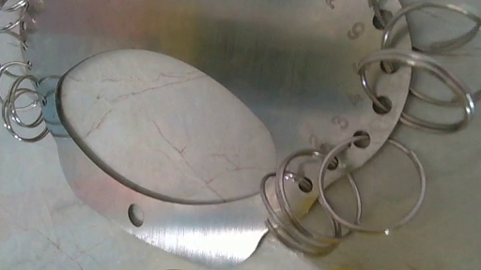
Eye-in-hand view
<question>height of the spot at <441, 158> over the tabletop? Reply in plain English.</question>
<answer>Relative to the tabletop, the height of the spot at <441, 158> is 0.0cm.</answer>
